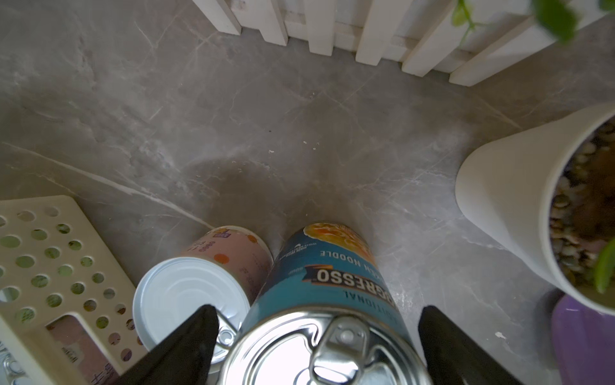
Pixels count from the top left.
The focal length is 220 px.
From what the wrist cam shows, up or down to be dead-on the blue can seen at column 325, row 273?
(A) down (B) up
B
How far do the fingertips need to slide left or right to match up with the blue can seen at column 325, row 273?
Right by 0.006 meters
Is the Progresso soup can seen at column 323, row 330 left or right of the gripper, and by how much?
Right by 0.004 meters
Please estimate how far the blue can seen at column 325, row 273 lies ahead of the gripper tips along its pointing axis.
0.011 meters
